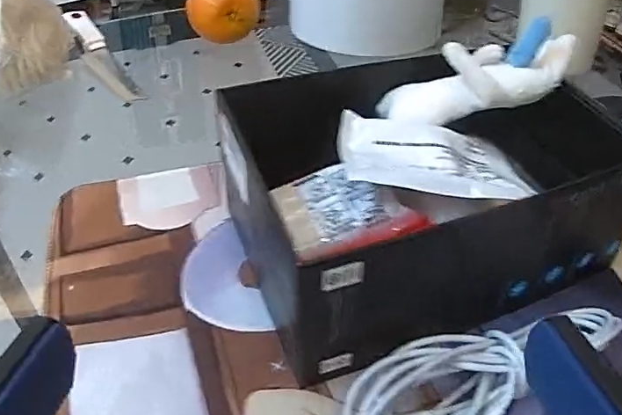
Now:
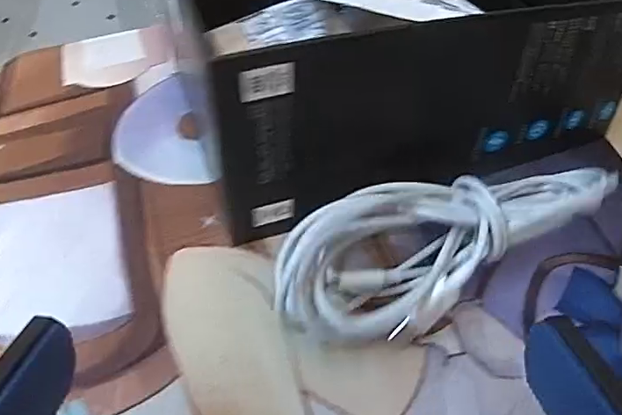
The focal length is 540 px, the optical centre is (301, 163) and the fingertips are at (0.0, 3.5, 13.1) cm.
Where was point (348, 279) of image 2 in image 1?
out of view
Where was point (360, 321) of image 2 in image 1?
out of view
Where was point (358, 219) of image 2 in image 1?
[412, 374]
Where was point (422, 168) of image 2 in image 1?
[457, 316]
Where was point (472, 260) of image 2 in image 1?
[502, 403]
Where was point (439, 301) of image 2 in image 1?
out of view
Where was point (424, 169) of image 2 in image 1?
[459, 317]
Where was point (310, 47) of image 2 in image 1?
[377, 247]
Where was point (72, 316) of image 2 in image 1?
out of view
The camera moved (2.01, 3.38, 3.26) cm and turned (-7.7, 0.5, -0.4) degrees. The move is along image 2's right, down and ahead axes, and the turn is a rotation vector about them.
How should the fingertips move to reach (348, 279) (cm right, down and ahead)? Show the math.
Same point in image 1: out of view, so can't triangulate
Estimated depth ≈ 14.9 cm
Right of the camera = (x - centre x) * depth / focal length = (348 - 301) * 14.9 / 540 = 1.3 cm
Down from the camera = (y - centre y) * depth / focal length = (279 - 163) * 14.9 / 540 = 3.2 cm
Offset = (right, down, depth) - fingertips = (1.3, 3.2, 14.9) - (0.0, 3.5, 13.1) = (1.3, -0.3, 1.8) cm
Is that point where the fingertips would close? no
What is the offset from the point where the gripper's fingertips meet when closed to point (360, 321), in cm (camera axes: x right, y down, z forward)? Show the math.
Same point in image 1: out of view, so can't triangulate
Estimated depth ≈ 14.4 cm
Right of the camera ≈ 1.6 cm
Down from the camera ≈ 4.4 cm
Offset = (right, down, depth) - fingertips = (1.6, 4.4, 14.4) - (0.0, 3.5, 13.1) = (1.6, 0.9, 1.3) cm
Is that point where the fingertips would close? maybe
